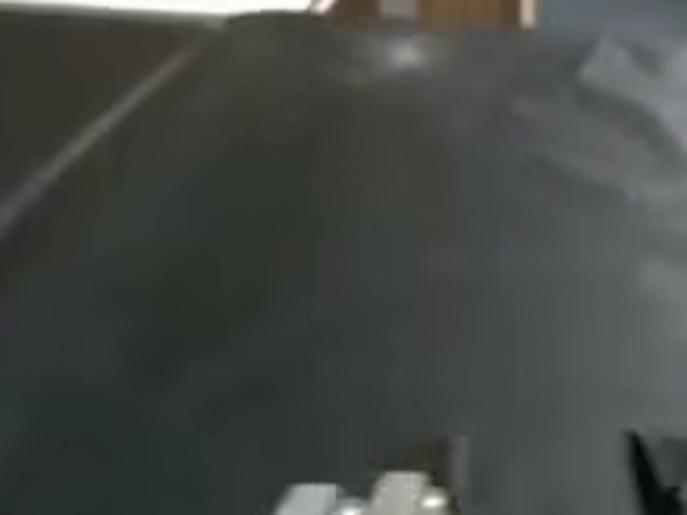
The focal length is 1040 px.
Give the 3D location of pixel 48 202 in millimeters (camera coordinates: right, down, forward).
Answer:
(-111, -22, 418)

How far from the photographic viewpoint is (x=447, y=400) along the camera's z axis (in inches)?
12.01

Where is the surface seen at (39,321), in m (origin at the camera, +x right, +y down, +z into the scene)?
(-0.096, 0.020, 0.353)

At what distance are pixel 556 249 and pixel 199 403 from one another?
0.453ft

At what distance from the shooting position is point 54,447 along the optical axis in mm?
302

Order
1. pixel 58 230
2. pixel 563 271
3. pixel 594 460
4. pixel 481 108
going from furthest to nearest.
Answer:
pixel 481 108 → pixel 58 230 → pixel 563 271 → pixel 594 460

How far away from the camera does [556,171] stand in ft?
1.36

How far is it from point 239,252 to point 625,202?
0.15 meters

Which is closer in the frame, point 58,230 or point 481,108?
point 58,230

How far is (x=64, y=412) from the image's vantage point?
315 mm

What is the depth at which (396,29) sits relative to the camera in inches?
21.50

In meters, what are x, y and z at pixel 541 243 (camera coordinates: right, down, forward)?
(0.073, -0.005, 0.371)

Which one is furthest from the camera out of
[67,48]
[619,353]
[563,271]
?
[67,48]

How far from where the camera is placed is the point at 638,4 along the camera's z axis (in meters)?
2.83

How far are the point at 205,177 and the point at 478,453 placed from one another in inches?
7.48

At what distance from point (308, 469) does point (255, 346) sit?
58 mm

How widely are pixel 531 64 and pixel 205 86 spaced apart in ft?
0.52

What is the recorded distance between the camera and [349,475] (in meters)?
0.28

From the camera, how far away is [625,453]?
0.923 feet

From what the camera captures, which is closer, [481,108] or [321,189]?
[321,189]

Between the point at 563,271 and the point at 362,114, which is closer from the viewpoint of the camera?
the point at 563,271

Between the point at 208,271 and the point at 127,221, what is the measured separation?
0.05 meters

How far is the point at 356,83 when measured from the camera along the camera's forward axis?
1.621 feet
